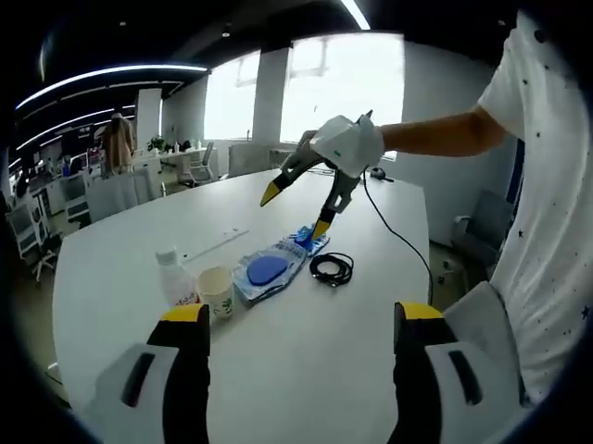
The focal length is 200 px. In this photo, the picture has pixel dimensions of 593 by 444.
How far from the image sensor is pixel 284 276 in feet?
1.463

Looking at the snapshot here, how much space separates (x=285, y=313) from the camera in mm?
351

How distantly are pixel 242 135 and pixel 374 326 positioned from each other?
3.707 meters

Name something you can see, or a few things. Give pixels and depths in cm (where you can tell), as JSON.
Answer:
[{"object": "black cable coil", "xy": [332, 269]}, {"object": "black cord", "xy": [394, 232]}, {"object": "paper cup", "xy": [217, 291], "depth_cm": 30.9}, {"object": "blue wipes pack", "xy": [269, 270], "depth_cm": 44.7}, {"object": "white round table", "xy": [306, 370], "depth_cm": 24.1}, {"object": "person", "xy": [119, 143]}]

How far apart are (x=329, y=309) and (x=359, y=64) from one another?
110.28 inches

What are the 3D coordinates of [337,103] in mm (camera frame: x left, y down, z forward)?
(-485, -1578, 2261)

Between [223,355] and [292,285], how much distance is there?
22.3 centimetres

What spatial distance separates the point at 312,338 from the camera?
30.2 cm

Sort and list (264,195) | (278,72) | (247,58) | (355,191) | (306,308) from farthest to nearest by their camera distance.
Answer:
1. (247,58)
2. (278,72)
3. (355,191)
4. (306,308)
5. (264,195)

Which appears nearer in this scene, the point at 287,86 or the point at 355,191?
the point at 355,191

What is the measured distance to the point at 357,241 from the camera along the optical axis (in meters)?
0.622

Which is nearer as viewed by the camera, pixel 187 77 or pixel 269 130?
pixel 269 130

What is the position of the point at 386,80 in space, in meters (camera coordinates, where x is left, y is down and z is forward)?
(-1.061, -1.749, 1.794)

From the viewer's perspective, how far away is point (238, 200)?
872mm

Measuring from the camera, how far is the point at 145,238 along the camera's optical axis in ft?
1.654

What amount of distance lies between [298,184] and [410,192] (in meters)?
0.856

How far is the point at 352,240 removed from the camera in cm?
63.3

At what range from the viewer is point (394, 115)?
193.5 cm
